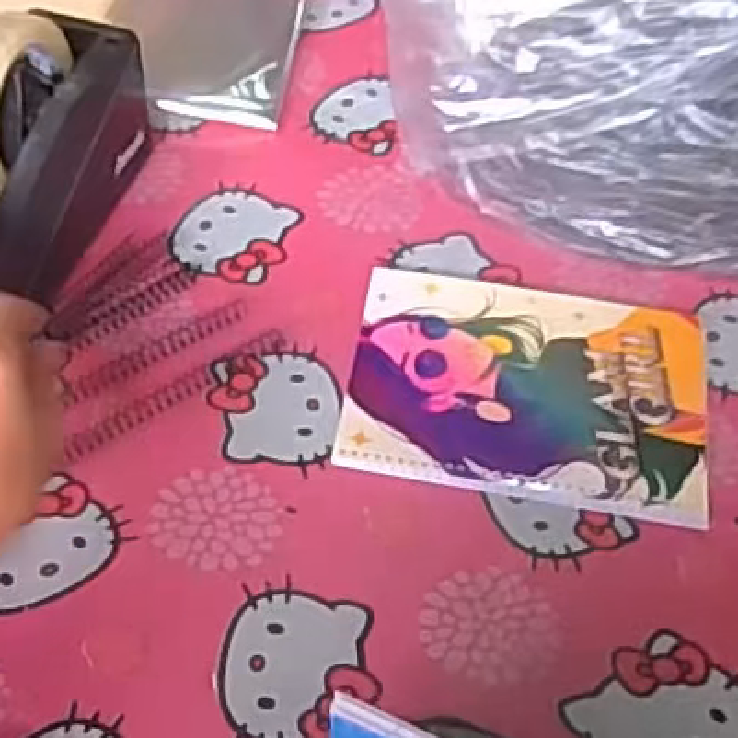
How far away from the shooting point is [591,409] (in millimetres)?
619

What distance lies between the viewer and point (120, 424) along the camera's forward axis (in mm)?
598

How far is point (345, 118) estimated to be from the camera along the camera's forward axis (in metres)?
0.787

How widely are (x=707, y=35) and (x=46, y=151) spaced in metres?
0.371

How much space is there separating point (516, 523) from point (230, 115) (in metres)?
0.375

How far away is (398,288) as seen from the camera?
2.205 feet

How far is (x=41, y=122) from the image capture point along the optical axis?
2.070 feet

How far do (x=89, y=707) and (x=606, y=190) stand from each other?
41.6 centimetres

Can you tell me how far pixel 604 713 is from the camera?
50.8 centimetres

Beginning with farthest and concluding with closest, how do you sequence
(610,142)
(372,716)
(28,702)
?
(610,142), (28,702), (372,716)

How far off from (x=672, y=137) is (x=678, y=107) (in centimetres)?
1.6

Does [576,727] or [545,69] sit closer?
[576,727]

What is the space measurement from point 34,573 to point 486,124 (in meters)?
0.374

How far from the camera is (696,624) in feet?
1.778

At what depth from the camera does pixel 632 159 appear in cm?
65.7

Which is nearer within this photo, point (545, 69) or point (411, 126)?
point (545, 69)

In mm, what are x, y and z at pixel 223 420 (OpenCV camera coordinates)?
(-81, 29, 609)

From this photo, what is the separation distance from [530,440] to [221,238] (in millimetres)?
241

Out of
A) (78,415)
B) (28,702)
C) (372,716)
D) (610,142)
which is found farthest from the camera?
(610,142)

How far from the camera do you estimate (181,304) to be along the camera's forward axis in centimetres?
66.0

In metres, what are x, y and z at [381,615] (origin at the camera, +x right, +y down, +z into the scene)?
(0.006, 0.121, 0.535)

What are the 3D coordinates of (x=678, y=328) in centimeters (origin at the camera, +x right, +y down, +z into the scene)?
(18.3, -2.3, 66.6)

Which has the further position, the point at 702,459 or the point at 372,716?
the point at 702,459
